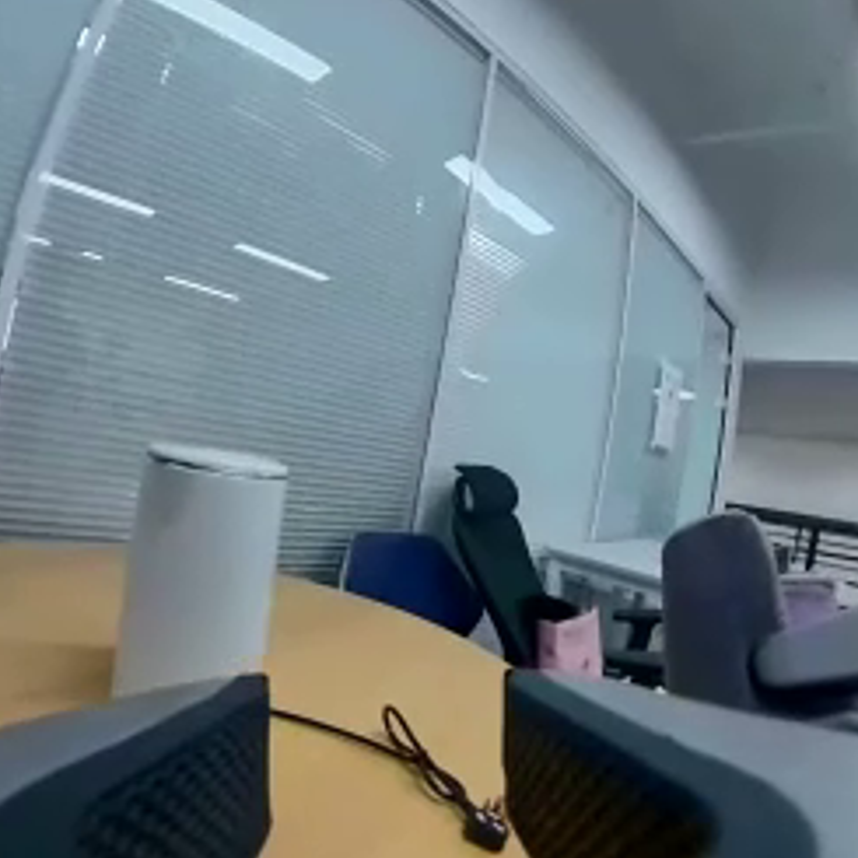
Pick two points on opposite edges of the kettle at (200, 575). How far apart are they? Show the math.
Physical size ~ 12.4 cm
Endpoints: (128, 566), (271, 585)
Size in pixels = sqrt((271 - 128)**2 + (585 - 566)**2) = 144 px
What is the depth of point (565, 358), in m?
2.008
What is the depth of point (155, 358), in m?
0.988
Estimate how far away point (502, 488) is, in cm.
159.4
